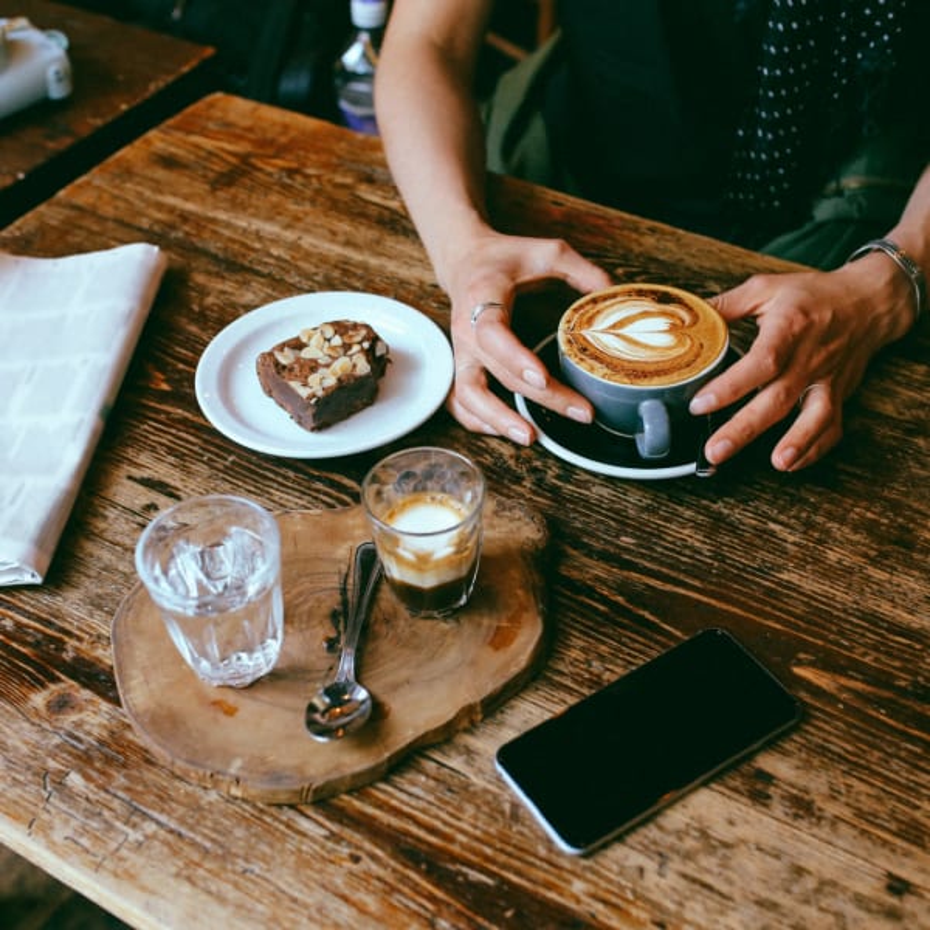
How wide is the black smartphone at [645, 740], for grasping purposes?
Approx. 6.2 centimeters.
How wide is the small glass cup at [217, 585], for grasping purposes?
Approx. 6.5 centimeters.
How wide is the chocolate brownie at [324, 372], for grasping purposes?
Approx. 7.7 centimeters.
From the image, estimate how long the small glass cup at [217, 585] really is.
Approx. 9.8 centimeters.
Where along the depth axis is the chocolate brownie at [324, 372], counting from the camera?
Approx. 81.6 centimeters.
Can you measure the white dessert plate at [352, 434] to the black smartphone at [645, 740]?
Approx. 26.4 centimeters.
